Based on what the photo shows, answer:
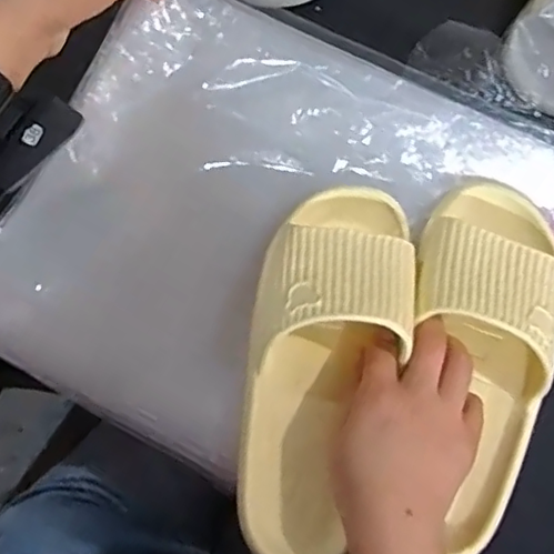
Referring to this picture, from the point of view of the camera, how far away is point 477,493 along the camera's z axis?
1.393ft

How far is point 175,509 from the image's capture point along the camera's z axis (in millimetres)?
664

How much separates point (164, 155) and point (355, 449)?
0.250 meters

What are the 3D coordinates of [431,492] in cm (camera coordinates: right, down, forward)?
(8.8, 12.2, 38.5)

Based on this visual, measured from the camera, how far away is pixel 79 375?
0.468 m

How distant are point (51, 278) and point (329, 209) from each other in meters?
0.209

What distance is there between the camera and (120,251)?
0.481m

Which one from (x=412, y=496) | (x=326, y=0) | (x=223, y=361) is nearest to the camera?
(x=412, y=496)

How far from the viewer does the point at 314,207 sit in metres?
0.469

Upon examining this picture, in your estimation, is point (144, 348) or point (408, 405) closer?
point (408, 405)

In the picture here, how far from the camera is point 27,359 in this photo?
0.467 metres

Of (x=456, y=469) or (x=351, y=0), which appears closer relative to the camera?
(x=456, y=469)

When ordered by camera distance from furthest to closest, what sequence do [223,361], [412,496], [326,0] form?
[326,0] > [223,361] > [412,496]

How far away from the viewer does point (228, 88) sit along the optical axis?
474mm

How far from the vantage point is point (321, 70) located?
1.571ft

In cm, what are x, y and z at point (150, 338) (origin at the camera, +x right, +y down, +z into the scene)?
(-9.1, 4.3, 47.2)

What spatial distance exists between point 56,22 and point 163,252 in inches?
6.97

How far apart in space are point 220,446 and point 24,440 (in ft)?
2.958

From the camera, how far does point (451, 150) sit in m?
0.480

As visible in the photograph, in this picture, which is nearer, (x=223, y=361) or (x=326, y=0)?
(x=223, y=361)

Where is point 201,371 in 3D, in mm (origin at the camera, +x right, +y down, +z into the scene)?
(-53, 64, 461)

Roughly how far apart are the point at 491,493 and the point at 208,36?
1.223ft

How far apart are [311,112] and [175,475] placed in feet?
1.357
